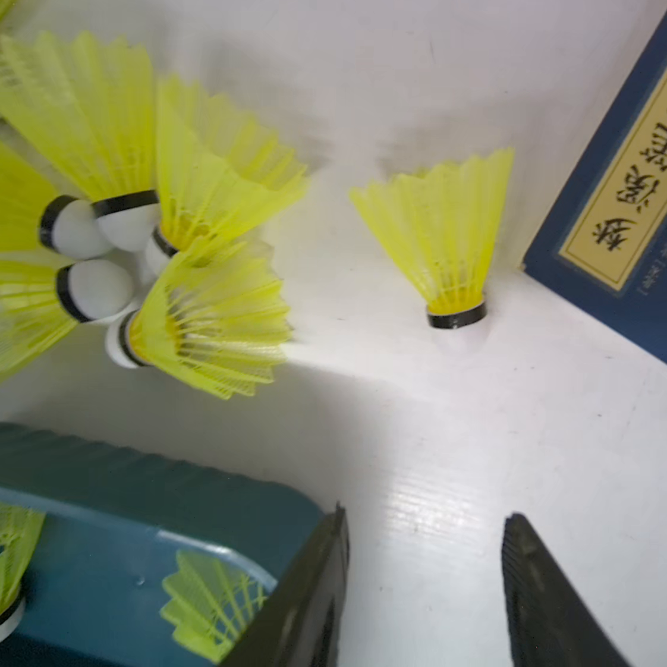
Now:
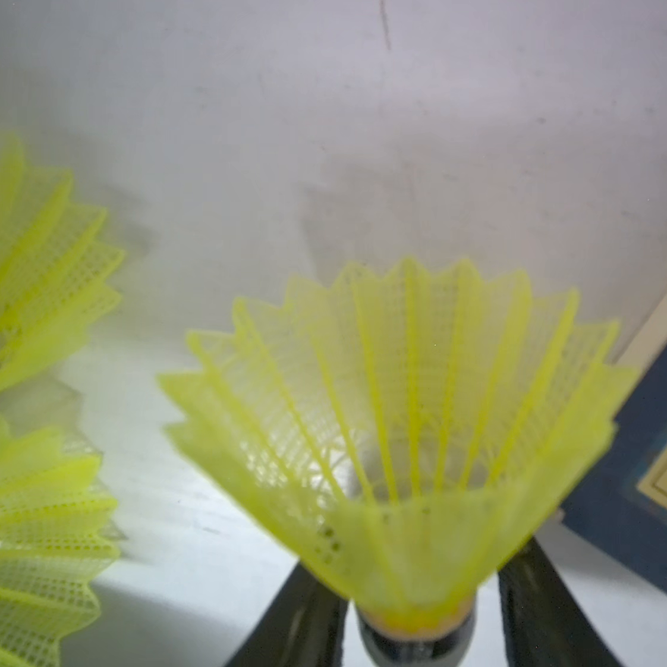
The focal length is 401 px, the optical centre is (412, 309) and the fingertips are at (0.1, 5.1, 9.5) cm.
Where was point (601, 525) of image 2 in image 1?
[544, 273]
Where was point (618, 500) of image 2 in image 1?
[551, 260]
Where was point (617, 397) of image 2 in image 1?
[546, 211]
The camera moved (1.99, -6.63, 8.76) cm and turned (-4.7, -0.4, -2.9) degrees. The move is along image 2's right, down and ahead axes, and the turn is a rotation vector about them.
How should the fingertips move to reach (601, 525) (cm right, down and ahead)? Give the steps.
Same point in image 1: (544, 273)
Lens distortion: small
Without the rotation = (544, 273) rotated by (4.7, 0.4, 2.9) degrees = (551, 246)
Parallax in y = 246 - 525 = -279 px
Pixels from centre = 246 - 309 = -63 px
Depth = (focal length × move down - pixels from centre × move ahead) / parallax = (401 × (-6.63) - (-63) × 8.76) / (-279) = (-2658.63 - (-551.88)) / (-279) = -2106.75 / (-279) = 7.6 cm
Right of the camera ≈ 3.6 cm
Down from the camera ≈ 3.8 cm
From the fingertips = (right, down, depth) - fingertips = (3.6, 3.8, 7.6) - (0.1, 5.1, 9.5) = (3.5, -1.3, -1.9) cm
If I closed now, would that point be between the fingertips? no
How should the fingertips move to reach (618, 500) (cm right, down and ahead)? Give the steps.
Same point in image 1: (551, 260)
Lens distortion: small
Without the rotation = (551, 260) rotated by (4.7, 0.4, 2.9) degrees = (559, 233)
Parallax in y = 233 - 500 = -267 px
Pixels from centre = 233 - 309 = -76 px
Depth = (focal length × move down - pixels from centre × move ahead) / parallax = (401 × (-6.63) - (-76) × 8.76) / (-267) = (-2658.63 - (-665.76)) / (-267) = -1992.87 / (-267) = 7.5 cm
Right of the camera ≈ 3.8 cm
Down from the camera ≈ 3.3 cm
From the fingertips = (right, down, depth) - fingertips = (3.8, 3.3, 7.5) - (0.1, 5.1, 9.5) = (3.7, -1.8, -2.0) cm
If I closed now, would that point be between the fingertips? no
